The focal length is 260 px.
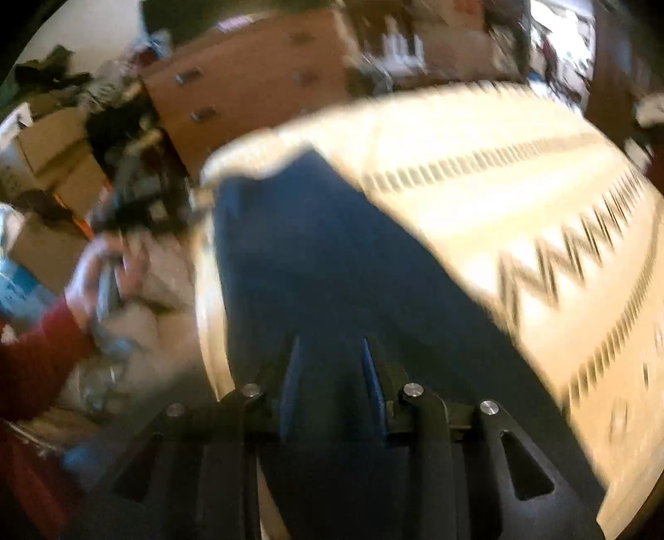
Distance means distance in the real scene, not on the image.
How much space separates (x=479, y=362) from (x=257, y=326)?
7.64 inches

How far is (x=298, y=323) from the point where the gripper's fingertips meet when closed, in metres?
0.09

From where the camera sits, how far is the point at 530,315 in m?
0.20

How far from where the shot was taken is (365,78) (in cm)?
93.2

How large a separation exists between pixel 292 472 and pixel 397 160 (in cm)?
39.1

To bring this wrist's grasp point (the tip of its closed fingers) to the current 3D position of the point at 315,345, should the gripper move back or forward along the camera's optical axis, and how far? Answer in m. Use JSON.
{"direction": "forward", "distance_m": 0.069}

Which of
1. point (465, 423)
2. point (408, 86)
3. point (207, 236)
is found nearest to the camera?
point (465, 423)

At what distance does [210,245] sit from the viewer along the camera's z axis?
28.5cm

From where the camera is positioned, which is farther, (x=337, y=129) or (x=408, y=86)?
(x=408, y=86)

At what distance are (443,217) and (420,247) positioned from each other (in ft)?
0.19

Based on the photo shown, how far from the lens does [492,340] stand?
0.621 feet

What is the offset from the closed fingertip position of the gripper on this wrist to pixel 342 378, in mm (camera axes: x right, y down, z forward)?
(6, 37, 45)

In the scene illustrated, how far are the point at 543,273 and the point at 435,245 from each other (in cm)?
13.7

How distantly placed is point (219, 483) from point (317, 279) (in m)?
0.20

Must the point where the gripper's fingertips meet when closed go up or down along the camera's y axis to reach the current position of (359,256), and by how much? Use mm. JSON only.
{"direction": "up", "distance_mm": 56}

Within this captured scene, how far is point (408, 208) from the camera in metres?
0.29

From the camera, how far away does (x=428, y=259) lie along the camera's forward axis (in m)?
0.24

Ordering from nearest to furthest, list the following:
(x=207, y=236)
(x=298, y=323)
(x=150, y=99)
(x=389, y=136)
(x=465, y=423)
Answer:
(x=465, y=423) < (x=298, y=323) < (x=207, y=236) < (x=389, y=136) < (x=150, y=99)

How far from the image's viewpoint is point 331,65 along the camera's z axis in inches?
31.60

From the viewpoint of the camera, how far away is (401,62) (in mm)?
968

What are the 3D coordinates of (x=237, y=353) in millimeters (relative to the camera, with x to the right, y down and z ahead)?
(-84, 68, 207)

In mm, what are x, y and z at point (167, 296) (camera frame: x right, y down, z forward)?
(-649, 77, 854)

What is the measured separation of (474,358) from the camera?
183 mm

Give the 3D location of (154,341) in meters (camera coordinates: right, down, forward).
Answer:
(-0.687, 0.249, 0.787)

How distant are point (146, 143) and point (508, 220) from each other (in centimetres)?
125.9

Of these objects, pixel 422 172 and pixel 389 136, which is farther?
pixel 389 136

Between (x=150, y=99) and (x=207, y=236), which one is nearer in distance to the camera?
(x=207, y=236)
